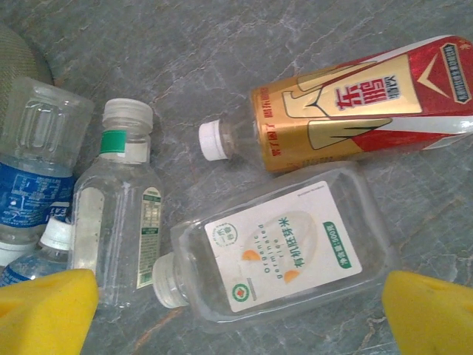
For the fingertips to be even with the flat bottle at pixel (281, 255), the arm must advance 7.6 cm.
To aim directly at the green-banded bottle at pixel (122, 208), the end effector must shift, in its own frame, down.
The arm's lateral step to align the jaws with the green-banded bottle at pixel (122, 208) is 8.6 cm left.
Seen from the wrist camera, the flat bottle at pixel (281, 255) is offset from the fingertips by 2.7 cm right.
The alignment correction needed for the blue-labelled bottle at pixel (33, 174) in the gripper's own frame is 16.8 cm left and 2.9 cm down.
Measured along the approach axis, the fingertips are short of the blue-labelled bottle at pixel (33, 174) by 14.1 cm.
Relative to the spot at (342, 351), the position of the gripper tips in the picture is higher.
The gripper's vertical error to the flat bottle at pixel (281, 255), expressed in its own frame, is 5.6 cm down.
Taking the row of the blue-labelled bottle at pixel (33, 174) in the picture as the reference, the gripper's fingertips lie below it.
